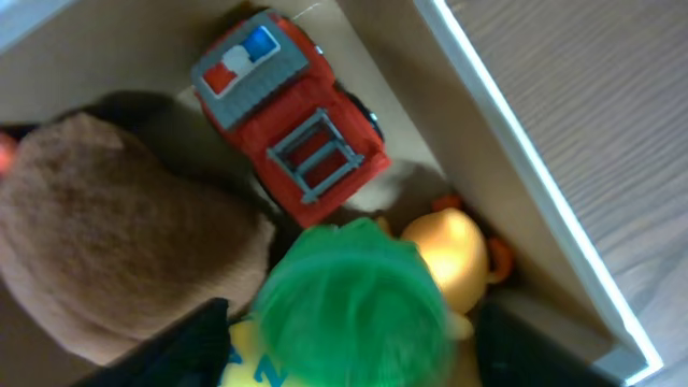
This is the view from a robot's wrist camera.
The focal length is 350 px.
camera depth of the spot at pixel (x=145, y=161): 5.6 in
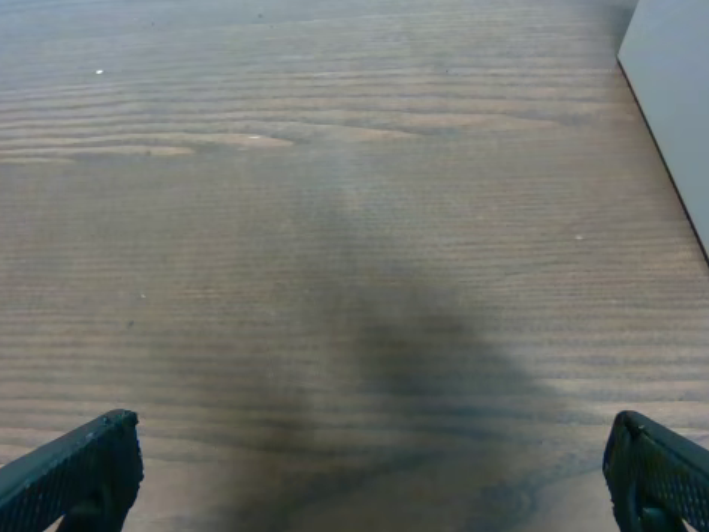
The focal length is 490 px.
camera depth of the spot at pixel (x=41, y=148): 12.2 in
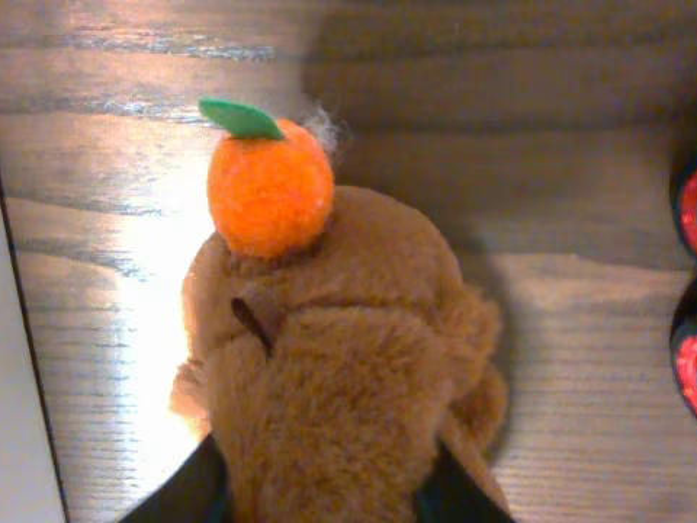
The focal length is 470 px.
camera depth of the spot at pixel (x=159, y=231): 4.8 in
